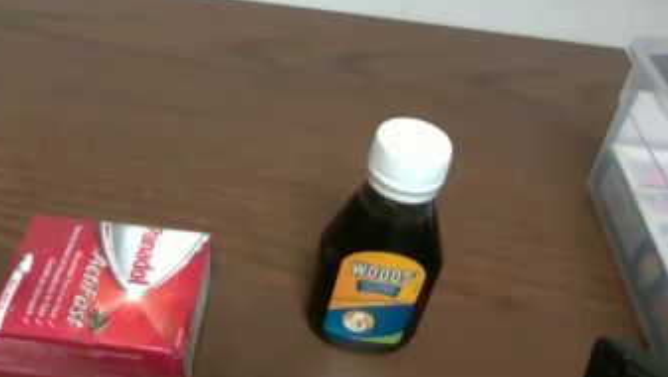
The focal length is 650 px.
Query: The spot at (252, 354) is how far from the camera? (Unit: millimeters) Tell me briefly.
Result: From the lens, the spot at (252, 354) is about 296 millimeters away.
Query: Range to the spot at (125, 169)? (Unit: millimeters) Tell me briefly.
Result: In this image, the depth of the spot at (125, 169) is roughly 380 millimeters.
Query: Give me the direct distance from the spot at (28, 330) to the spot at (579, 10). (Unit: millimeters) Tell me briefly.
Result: Measured point to point, the spot at (28, 330) and the spot at (579, 10) are 551 millimeters apart.
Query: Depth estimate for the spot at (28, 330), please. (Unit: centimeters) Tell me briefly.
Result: The z-distance from the camera to the spot at (28, 330) is 24.6 centimeters.
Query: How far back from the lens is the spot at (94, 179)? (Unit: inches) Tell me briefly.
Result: From the viewpoint of this photo, the spot at (94, 179) is 14.5 inches away.
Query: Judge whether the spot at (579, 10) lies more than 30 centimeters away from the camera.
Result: yes
